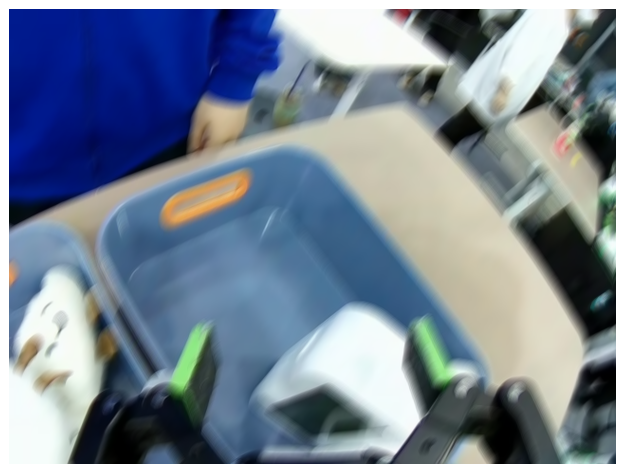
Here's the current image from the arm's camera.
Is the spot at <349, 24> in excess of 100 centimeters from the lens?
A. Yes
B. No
B
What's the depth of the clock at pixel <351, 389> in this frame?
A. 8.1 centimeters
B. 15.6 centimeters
B
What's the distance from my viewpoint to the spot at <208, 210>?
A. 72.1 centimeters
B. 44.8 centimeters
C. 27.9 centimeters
C
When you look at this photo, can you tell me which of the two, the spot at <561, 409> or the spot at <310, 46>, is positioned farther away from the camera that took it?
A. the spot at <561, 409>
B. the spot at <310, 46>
B
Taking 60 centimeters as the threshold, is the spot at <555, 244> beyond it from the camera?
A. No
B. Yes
B
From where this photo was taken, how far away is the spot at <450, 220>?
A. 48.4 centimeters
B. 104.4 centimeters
A
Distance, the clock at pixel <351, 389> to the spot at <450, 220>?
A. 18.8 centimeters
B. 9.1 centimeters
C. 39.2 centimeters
C
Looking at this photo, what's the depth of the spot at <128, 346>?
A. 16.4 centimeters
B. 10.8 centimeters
A
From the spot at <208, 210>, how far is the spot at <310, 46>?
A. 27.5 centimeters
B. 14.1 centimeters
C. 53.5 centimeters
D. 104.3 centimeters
C
